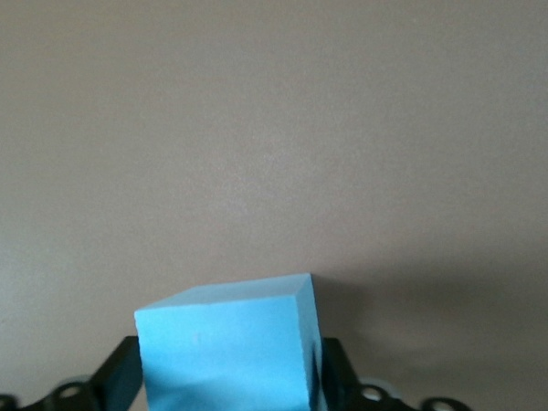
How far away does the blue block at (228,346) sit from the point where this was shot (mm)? 121
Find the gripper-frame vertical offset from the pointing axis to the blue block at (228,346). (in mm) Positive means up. 21
